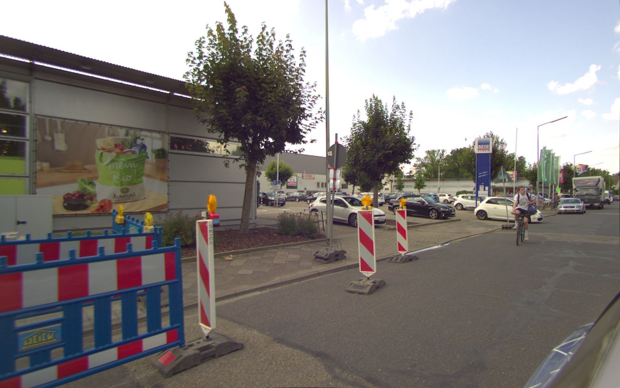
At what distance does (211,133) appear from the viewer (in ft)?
42.5

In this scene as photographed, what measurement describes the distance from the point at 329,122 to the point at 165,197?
6.46 m

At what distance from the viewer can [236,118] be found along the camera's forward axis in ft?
31.7

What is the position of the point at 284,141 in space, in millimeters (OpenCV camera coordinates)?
(-740, -1613, 10984)

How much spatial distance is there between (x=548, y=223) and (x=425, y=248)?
37.4 feet

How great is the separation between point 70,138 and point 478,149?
27.3 metres

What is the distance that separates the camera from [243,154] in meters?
10.9

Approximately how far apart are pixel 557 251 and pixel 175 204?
1211 centimetres

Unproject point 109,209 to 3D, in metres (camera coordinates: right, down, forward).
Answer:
(-6.35, 0.59, 10.36)

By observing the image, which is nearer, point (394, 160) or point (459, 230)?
point (459, 230)

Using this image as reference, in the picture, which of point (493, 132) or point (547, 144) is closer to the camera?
point (493, 132)

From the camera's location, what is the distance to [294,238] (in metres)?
10.2

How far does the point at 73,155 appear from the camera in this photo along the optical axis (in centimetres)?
967

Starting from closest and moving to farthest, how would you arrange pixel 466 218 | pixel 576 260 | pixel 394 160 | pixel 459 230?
pixel 576 260
pixel 459 230
pixel 394 160
pixel 466 218

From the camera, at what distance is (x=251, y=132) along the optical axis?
974 centimetres

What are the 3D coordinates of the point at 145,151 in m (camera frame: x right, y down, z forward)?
(-5.55, -1.30, 11.06)

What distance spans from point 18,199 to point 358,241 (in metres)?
9.52

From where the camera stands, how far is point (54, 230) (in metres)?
9.42

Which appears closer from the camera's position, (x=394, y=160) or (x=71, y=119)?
(x=71, y=119)

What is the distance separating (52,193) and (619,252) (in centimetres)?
1561

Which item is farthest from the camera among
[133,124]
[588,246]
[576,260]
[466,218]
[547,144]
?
[547,144]

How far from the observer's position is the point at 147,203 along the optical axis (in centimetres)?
1117

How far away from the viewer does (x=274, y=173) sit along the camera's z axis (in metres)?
51.3
